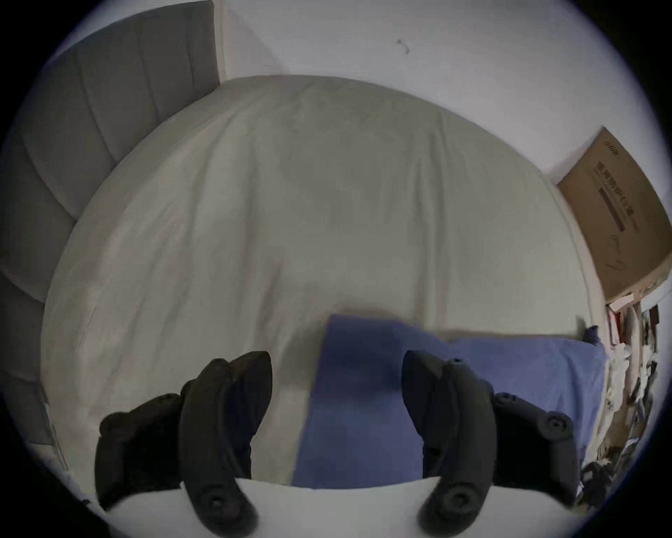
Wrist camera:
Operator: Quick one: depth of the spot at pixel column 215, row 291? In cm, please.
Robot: 12.5 cm
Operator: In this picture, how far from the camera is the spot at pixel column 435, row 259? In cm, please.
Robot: 16.0 cm
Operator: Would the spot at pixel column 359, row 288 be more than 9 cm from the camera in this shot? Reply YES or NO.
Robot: YES
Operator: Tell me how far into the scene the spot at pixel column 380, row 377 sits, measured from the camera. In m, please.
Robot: 0.116 m
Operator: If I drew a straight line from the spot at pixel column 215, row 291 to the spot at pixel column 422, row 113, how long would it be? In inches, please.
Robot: 20.0 in
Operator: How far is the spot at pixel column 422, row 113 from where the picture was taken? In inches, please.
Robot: 13.1 in
